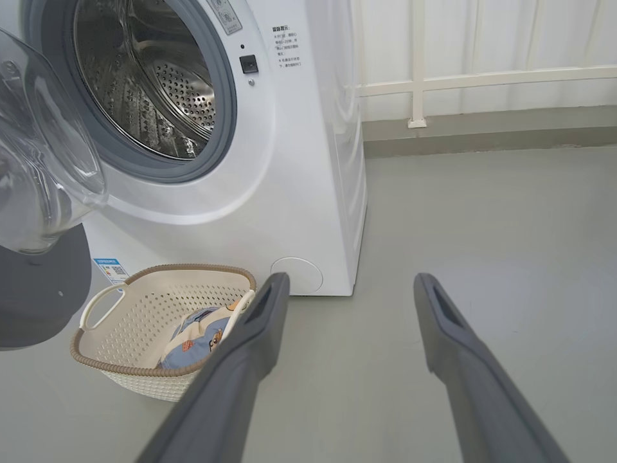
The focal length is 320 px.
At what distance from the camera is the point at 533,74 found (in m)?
0.99

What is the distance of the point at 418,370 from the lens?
0.50 m

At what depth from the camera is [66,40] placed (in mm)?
523

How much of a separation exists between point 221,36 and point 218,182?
22.5 centimetres

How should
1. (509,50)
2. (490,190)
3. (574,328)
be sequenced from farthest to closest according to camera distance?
(509,50) > (490,190) > (574,328)

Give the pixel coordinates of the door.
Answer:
(0,160)

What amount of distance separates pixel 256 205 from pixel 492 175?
777mm

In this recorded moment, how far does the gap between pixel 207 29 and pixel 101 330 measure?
51.7cm

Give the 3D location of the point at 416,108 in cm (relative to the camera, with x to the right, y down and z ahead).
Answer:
(39.8, -45.6, 114.5)

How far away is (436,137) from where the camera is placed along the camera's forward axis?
1099mm

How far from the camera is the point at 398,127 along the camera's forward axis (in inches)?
47.26

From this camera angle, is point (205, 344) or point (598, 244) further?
point (598, 244)

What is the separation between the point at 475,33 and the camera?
0.98 m

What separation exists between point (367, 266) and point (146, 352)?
483mm

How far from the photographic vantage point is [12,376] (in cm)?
68.9

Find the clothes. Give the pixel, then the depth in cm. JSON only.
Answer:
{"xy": [200, 331], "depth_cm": 54.1}

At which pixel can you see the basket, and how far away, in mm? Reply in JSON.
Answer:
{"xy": [186, 269], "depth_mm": 644}

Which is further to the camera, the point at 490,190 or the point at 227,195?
the point at 490,190

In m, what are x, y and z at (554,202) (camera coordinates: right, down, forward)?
(0.655, -0.078, 0.782)

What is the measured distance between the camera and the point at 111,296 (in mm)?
608
